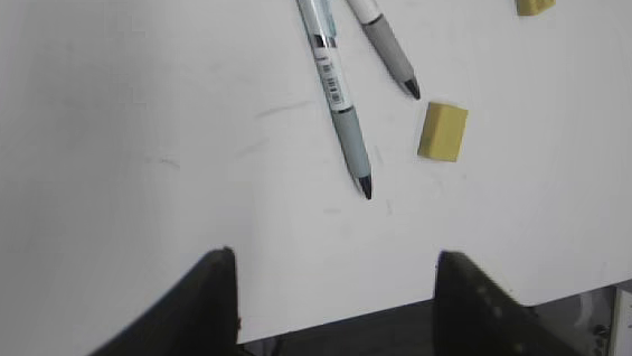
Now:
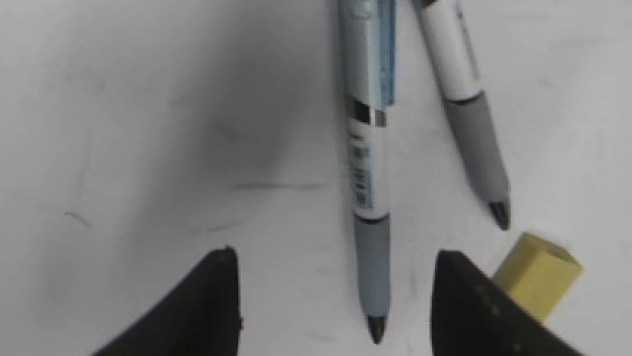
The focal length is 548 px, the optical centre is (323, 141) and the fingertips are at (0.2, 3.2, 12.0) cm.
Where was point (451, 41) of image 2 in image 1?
out of view
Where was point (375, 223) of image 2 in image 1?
[347, 111]
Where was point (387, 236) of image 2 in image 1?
[356, 120]
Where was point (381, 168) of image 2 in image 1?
[342, 74]
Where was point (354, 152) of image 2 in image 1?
[323, 69]
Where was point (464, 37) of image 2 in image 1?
out of view
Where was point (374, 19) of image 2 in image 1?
out of view
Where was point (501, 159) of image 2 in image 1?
[403, 52]
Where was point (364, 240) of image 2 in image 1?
[342, 125]
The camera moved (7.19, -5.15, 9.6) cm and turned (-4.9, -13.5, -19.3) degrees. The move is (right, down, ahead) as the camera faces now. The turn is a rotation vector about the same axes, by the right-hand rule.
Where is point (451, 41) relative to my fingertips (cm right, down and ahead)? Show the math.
In image 1: out of view, so can't triangulate
Depth by eye ≈ 16.8 cm
Right of the camera = (x - centre x) × depth / focal length = (451 - 323) × 16.8 / 548 = 3.9 cm
Down from the camera = (y - centre y) × depth / focal length = (41 - 141) × 16.8 / 548 = -3.1 cm
From the fingertips = (right, down, depth) - fingertips = (3.9, -3.1, 16.8) - (0.2, 3.2, 12.0) = (3.7, -6.3, 4.8) cm
Would closing now pinch that exact spot? no
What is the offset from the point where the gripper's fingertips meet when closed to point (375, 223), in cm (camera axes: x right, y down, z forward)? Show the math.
In image 1: (347, 111)
Lens distortion: small
Corrected for the turn = (347, 111) rotated by (4.9, 13.5, 19.3) degrees = (496, 95)
Parallax in y = 95 - 223 = -128 px
Pixels from centre = 95 - 141 = -46 px
Depth = (focal length × move down - pixels from centre × move ahead) / parallax = (548 × (-5.15) - (-46) × 9.6) / (-128) = (-2822.2 - (-441.6)) / (-128) = -2380.6 / (-128) = 18.6 cm
Right of the camera = (x - centre x) × depth / focal length = (375 - 323) × 18.6 / 548 = 1.8 cm
Down from the camera = (y - centre y) × depth / focal length = (223 - 141) × 18.6 / 548 = 2.8 cm
From the fingertips = (right, down, depth) - fingertips = (1.8, 2.8, 18.6) - (0.2, 3.2, 12.0) = (1.6, -0.4, 6.6) cm
Would closing now pinch that exact spot? no
